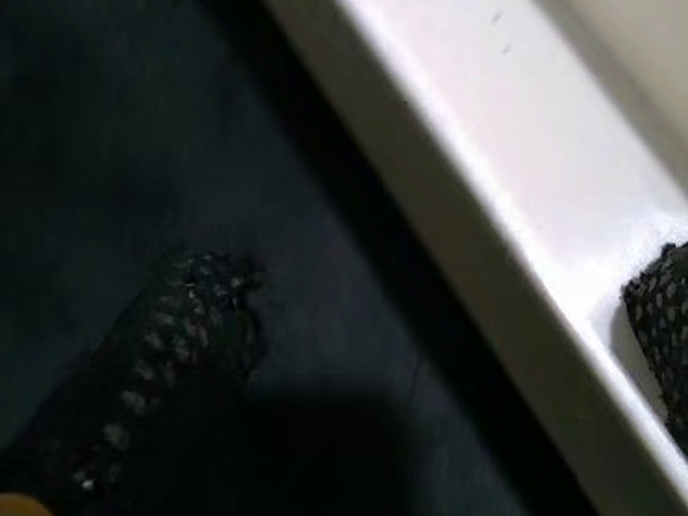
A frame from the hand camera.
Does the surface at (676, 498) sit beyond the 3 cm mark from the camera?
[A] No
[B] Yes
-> [B] Yes
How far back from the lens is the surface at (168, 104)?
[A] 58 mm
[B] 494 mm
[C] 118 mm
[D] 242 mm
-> [C] 118 mm
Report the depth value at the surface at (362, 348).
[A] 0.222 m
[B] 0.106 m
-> [B] 0.106 m
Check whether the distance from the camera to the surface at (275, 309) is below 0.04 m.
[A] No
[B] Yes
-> [A] No
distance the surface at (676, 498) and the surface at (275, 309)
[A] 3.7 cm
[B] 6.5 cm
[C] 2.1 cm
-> [B] 6.5 cm
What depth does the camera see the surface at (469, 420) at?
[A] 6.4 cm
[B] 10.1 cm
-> [B] 10.1 cm
